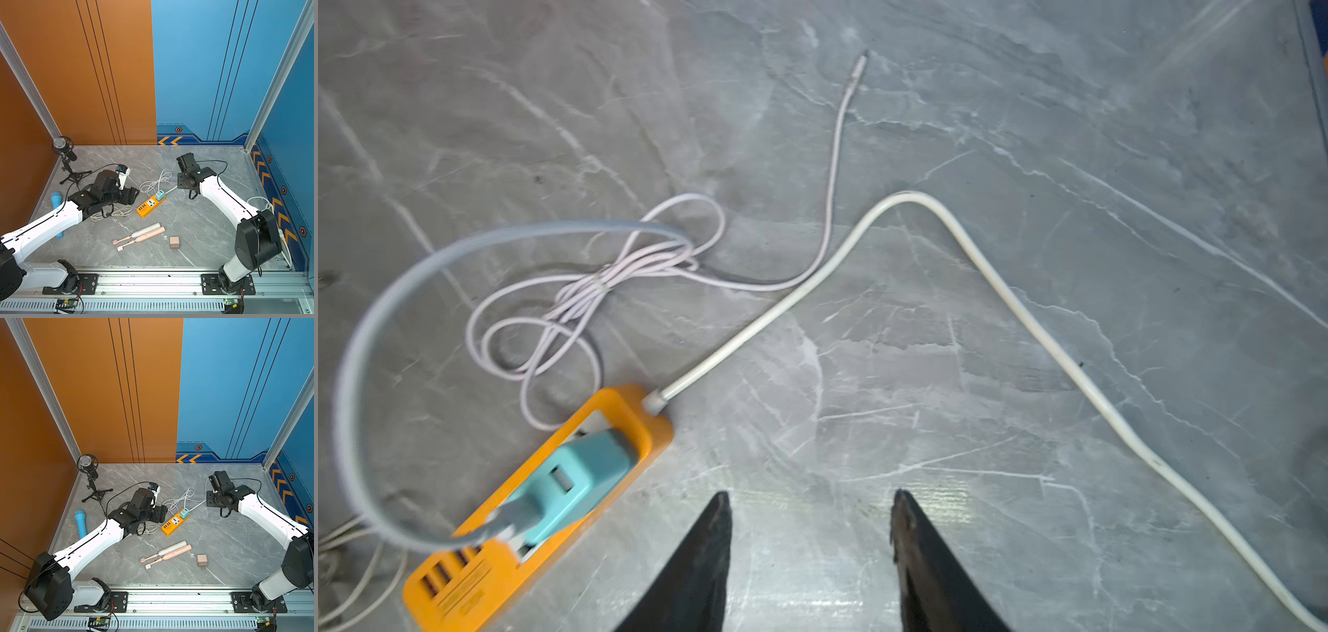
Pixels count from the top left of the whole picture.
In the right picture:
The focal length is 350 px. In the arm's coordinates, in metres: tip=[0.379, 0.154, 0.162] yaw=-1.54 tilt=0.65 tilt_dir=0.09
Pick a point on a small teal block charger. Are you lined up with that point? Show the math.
Small teal block charger: at (574, 476)
Where the gripper would land if lowered vertically: (823, 431)
Gap right in the image ~ -0.118 m
Gap up in the image ~ -0.011 m
Image right, in the arm's axes = (cos(yaw), sin(yaw)) = (cos(-1.54), sin(-1.54)) = (0.031, -1.000)
Image up, in the arm's axes = (-sin(yaw), cos(yaw)) = (1.000, 0.031)
Move = gap right * image right + gap up * image up = -0.118 * (0.031, -1.000) + (-0.011) * (1.000, 0.031) = (-0.015, 0.118) m
Goal = tip + move = (0.379, 0.154) + (-0.015, 0.118) = (0.364, 0.272) m
Distance to move = sqrt((-0.015)**2 + 0.118**2) = 0.119 m
Lined up (within 0.02 m)? 0.119 >= 0.02, so no
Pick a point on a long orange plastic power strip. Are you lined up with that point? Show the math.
Long orange plastic power strip: at (640, 432)
Where the gripper would land if lowered vertically: (823, 431)
Gap right in the image ~ -0.110 m
Gap up in the image ~ 0.002 m
Image right, in the arm's axes = (cos(yaw), sin(yaw)) = (cos(-1.54), sin(-1.54)) = (0.031, -1.000)
Image up, in the arm's axes = (-sin(yaw), cos(yaw)) = (1.000, 0.031)
Move = gap right * image right + gap up * image up = -0.110 * (0.031, -1.000) + 0.002 * (1.000, 0.031) = (-0.001, 0.110) m
Goal = tip + move = (0.379, 0.154) + (-0.001, 0.110) = (0.378, 0.264) m
Distance to move = sqrt((-0.001)**2 + 0.110**2) = 0.110 m
Lined up (within 0.02 m)? 0.110 >= 0.02, so no
